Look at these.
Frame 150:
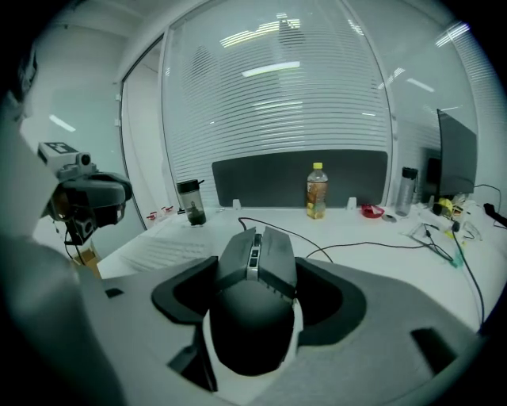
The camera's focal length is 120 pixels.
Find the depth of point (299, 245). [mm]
310
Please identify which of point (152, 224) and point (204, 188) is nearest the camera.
point (204, 188)
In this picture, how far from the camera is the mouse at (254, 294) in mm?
76
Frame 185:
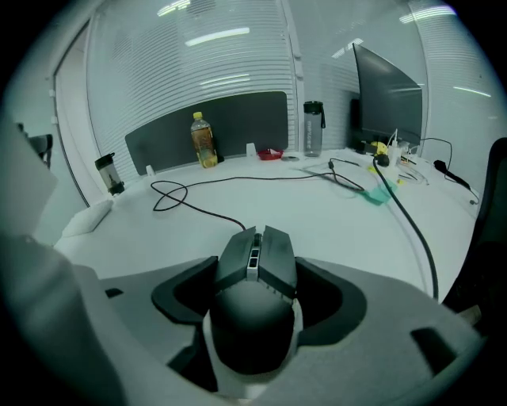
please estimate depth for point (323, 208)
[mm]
172
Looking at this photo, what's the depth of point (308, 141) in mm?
398
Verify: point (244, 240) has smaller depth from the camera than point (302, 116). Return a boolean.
true
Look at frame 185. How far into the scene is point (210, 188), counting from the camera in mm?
283
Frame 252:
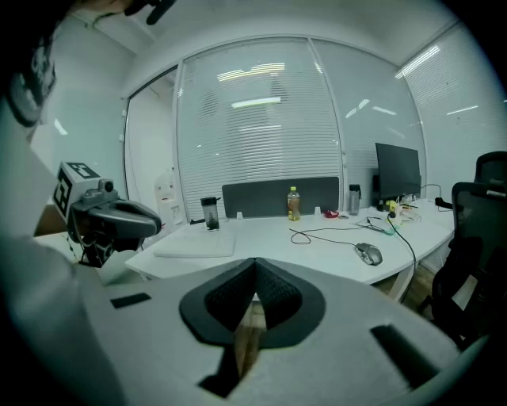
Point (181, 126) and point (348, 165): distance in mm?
1343
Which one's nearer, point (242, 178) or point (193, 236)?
point (193, 236)
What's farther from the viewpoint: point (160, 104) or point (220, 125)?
point (160, 104)
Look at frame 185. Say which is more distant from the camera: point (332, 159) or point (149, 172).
point (149, 172)
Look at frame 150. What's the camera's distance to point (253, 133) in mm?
498
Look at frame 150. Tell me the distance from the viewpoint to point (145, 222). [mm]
1268
